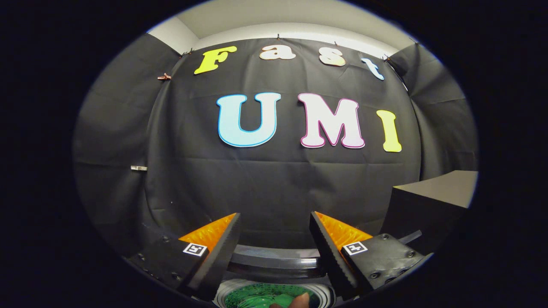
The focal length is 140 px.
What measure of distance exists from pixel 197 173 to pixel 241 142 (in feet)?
0.887

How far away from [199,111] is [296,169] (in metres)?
0.586

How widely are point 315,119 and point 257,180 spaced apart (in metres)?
0.411

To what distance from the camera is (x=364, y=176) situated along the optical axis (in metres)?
0.592

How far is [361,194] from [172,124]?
1077 mm

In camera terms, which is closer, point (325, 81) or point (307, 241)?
point (307, 241)

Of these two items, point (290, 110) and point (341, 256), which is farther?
point (290, 110)

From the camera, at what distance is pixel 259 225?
0.570 meters

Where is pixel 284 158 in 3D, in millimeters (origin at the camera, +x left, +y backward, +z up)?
(-32, -597, 4)

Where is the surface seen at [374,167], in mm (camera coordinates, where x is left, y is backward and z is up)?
(-502, -596, -48)

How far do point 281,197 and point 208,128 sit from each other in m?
0.500

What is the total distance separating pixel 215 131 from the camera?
0.601 meters

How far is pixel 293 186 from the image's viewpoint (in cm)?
58.7

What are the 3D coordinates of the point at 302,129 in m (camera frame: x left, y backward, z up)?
(-0.113, -0.609, 0.157)

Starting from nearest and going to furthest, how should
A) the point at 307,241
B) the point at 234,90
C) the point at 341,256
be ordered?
the point at 341,256 < the point at 307,241 < the point at 234,90

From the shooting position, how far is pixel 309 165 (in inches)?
23.43

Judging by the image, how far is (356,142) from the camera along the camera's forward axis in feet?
1.993

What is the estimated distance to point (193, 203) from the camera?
0.576 meters

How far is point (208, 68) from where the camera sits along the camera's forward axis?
24.96 inches

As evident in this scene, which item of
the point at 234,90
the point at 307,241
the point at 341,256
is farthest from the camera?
the point at 234,90

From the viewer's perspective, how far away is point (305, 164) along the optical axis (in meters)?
0.595

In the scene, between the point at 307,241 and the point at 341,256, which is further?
the point at 307,241

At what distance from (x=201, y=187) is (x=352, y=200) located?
718 millimetres
